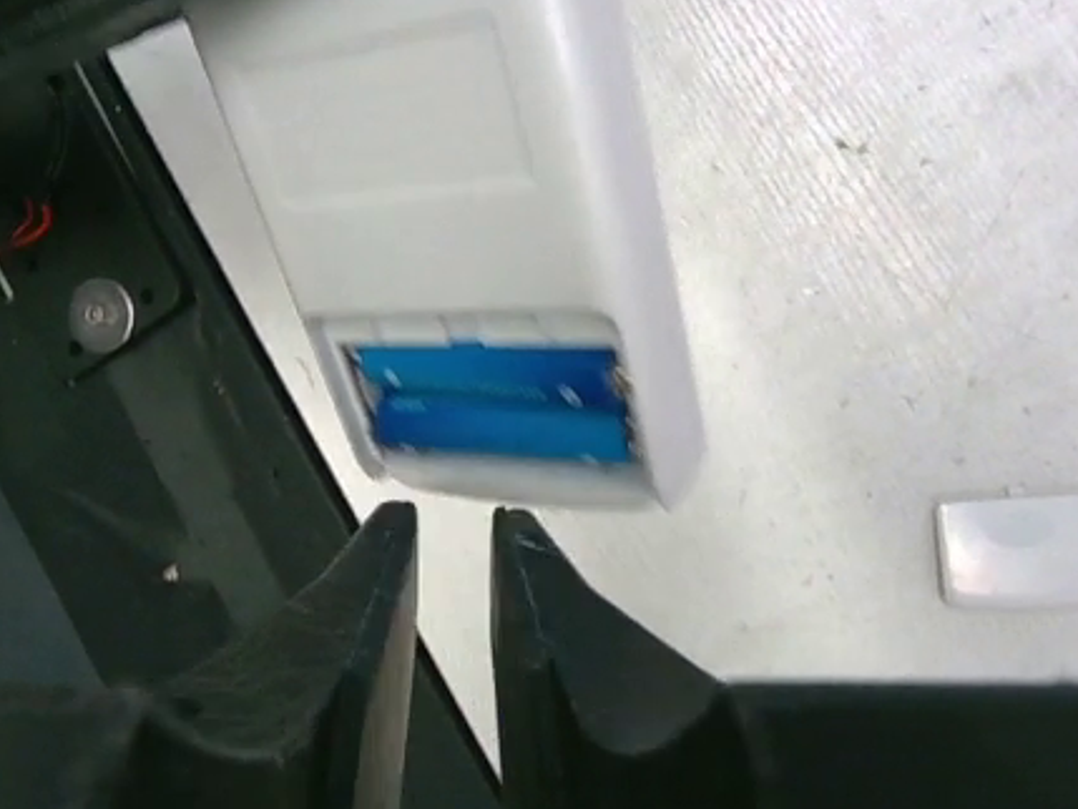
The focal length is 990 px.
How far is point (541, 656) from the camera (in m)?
0.09
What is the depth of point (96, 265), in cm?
39.3
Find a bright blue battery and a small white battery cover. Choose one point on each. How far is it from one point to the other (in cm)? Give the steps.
Bright blue battery: at (410, 420), depth: about 14.2 cm
Small white battery cover: at (1041, 551), depth: about 30.8 cm
Offset across the image: about 19.3 cm
Depth offset = 30.8 - 14.2 = 16.6 cm
Straight-line distance = sqrt(offset across the image^2 + depth offset^2) = sqrt(19.3^2 + 16.6^2) = 25.5 cm
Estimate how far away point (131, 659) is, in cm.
40.7
